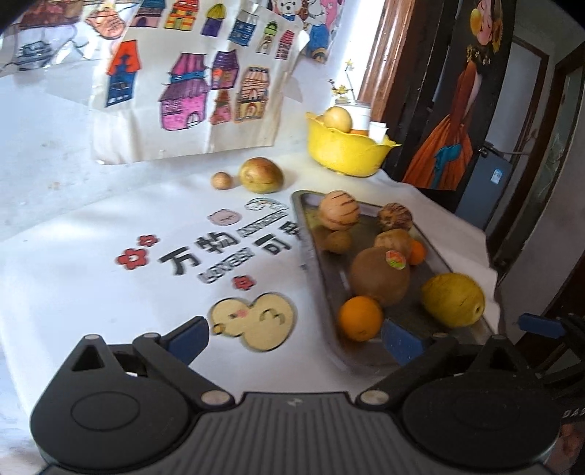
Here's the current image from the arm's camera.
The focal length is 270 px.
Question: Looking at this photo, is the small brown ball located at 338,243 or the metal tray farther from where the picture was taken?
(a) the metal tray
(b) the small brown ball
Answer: (b)

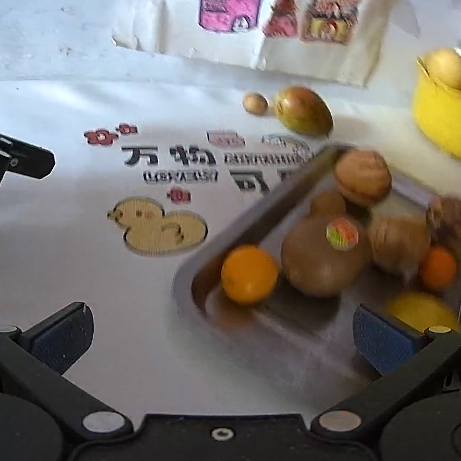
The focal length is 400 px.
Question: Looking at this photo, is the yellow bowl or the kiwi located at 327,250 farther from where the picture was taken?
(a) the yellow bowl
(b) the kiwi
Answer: (a)

